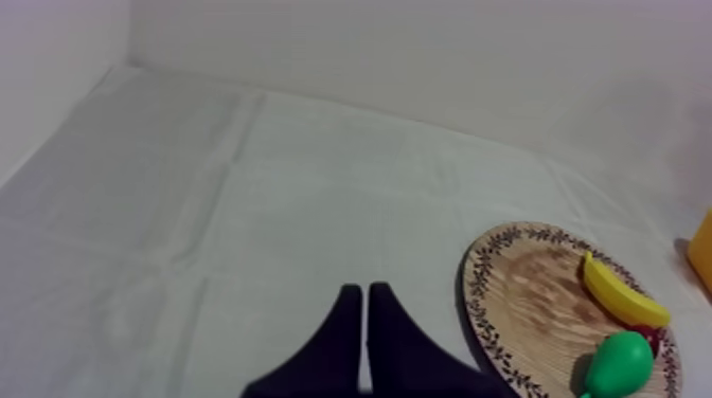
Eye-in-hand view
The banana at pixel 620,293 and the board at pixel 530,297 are 0.123 metres apart.
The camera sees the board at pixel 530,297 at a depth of 0.406 metres.
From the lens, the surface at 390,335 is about 0.089 metres away.
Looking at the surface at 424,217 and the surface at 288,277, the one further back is the surface at 424,217.
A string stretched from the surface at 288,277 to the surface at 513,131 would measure 0.543 metres.
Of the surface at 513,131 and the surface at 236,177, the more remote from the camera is the surface at 513,131.
